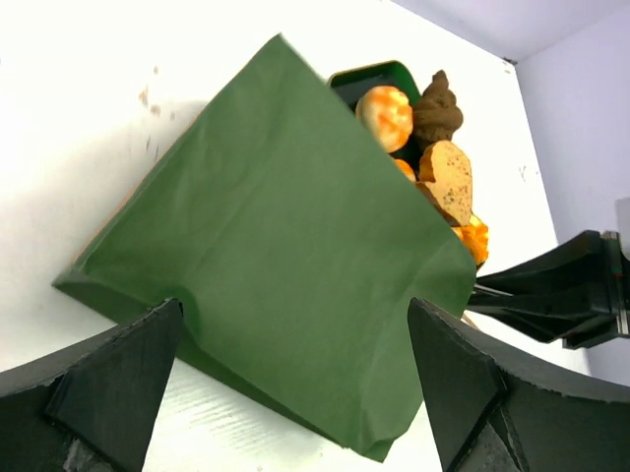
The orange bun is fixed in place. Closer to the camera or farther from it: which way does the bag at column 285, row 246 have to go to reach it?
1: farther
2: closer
1
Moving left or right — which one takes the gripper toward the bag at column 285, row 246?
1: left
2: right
1
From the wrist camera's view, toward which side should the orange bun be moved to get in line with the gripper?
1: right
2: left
2
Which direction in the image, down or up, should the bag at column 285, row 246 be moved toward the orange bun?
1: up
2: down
1
